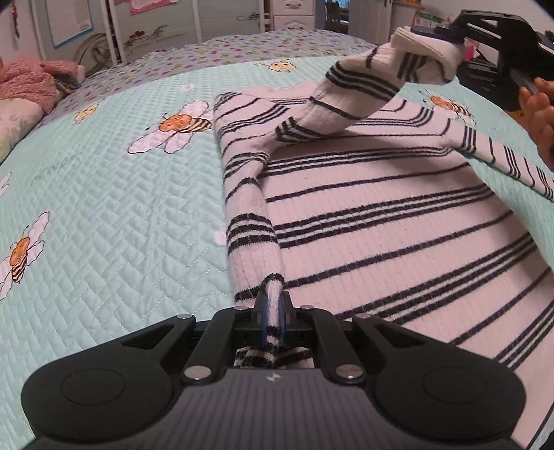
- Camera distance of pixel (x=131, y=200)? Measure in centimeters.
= 27.0
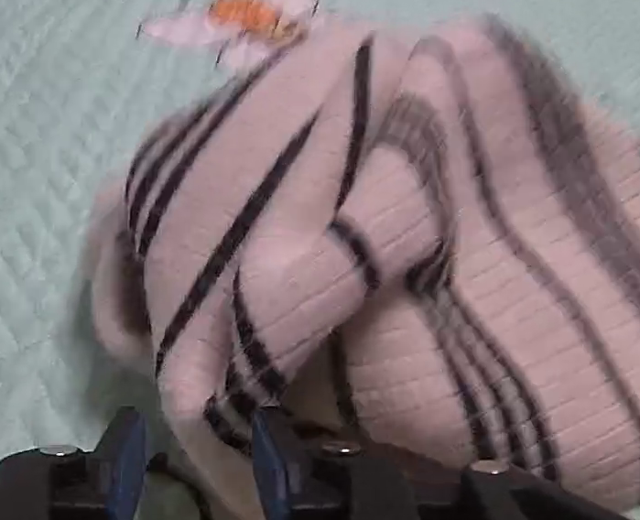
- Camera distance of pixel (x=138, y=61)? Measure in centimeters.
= 46.9
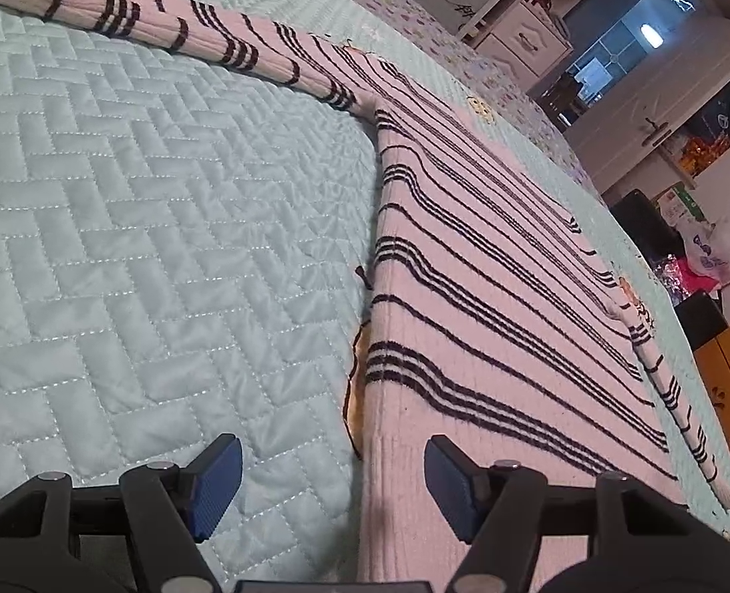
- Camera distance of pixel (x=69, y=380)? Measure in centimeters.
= 13.2
